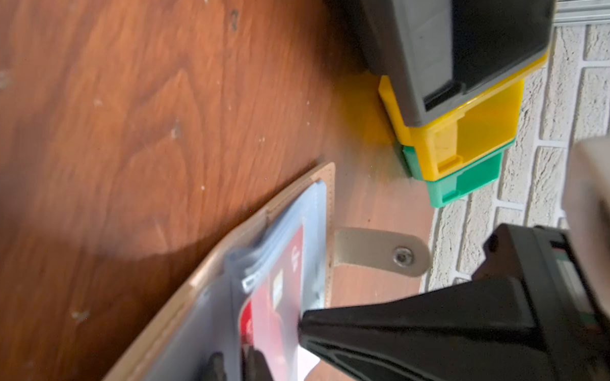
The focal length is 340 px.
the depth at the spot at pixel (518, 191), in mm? 794
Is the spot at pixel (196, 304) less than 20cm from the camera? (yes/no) yes
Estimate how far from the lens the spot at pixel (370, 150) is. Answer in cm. 24.9
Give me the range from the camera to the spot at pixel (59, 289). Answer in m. 0.057
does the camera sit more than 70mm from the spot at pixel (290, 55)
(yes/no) yes
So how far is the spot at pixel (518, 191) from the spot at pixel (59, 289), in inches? 34.2
